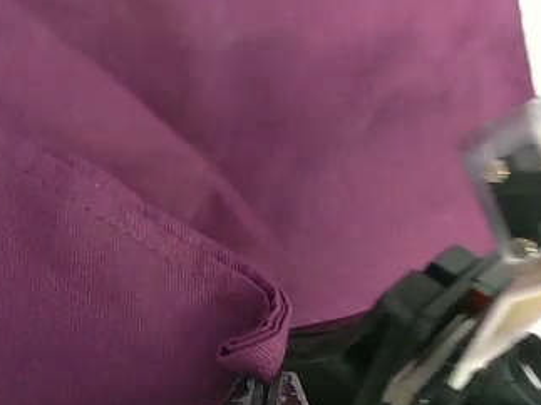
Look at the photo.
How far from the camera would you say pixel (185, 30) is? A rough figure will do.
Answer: 21 centimetres.
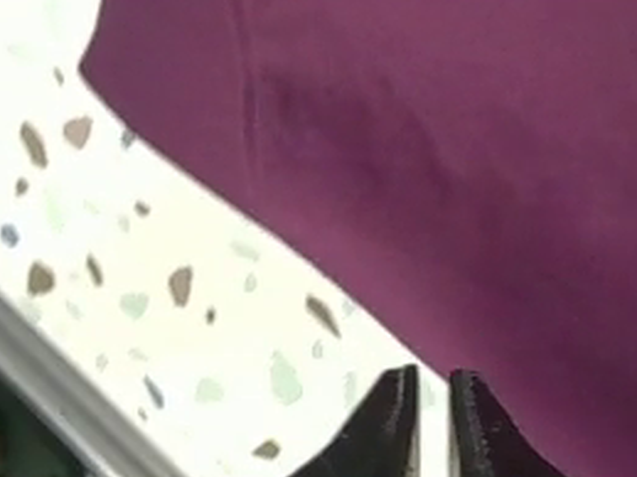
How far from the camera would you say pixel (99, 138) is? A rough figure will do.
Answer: 39 centimetres.
